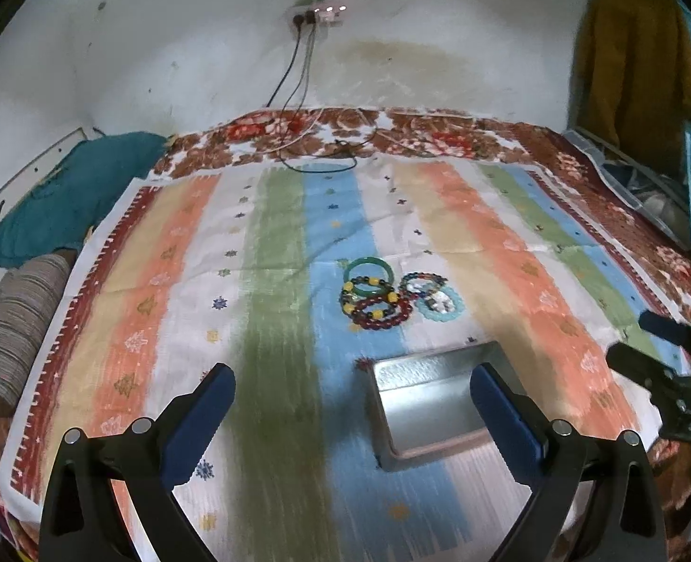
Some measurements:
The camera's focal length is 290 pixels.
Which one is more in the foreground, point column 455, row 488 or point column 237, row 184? point column 455, row 488
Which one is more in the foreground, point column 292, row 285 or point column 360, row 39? point column 292, row 285
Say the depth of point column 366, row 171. approximately 69.2 cm
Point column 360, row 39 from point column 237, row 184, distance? approximately 67.2 cm
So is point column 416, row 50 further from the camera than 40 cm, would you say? yes
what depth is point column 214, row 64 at approximately 72.4 cm
